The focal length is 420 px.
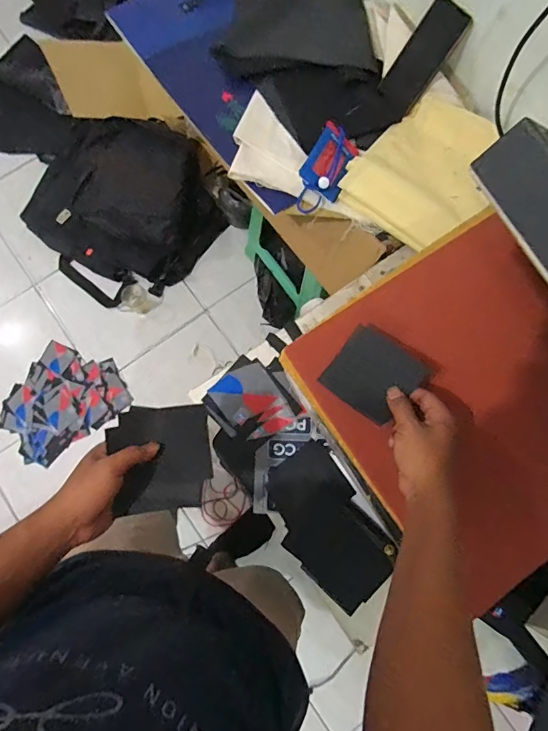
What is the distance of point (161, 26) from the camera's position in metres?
0.796

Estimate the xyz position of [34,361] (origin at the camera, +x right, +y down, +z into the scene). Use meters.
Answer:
(-0.728, -0.011, 1.266)

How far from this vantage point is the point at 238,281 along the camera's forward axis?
52.11 inches

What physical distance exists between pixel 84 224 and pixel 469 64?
1.114 meters

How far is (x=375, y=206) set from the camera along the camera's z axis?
680 millimetres

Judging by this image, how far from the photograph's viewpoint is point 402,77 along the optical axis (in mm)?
731

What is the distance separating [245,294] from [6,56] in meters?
1.229

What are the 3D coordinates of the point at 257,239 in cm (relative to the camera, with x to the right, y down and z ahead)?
(-4.9, -37.7, 124.7)

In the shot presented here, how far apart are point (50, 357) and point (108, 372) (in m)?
0.187

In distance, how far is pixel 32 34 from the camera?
149.4 cm

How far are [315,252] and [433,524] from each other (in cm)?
53.3

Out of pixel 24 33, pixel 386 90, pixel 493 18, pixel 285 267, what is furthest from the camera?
pixel 24 33

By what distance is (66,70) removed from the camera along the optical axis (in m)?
1.275

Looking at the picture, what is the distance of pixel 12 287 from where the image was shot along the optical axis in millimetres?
1467

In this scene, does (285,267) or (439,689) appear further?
(285,267)

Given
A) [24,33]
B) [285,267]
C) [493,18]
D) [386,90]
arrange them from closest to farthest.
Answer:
[493,18], [386,90], [285,267], [24,33]

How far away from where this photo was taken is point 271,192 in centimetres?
70.1

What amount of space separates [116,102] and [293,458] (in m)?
1.284

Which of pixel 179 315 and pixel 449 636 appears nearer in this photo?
pixel 449 636

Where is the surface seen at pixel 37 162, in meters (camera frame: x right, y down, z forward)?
(-0.758, -0.651, 1.336)

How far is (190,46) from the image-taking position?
0.808 m

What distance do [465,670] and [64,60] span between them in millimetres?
1687

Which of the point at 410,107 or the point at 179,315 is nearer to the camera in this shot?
the point at 410,107
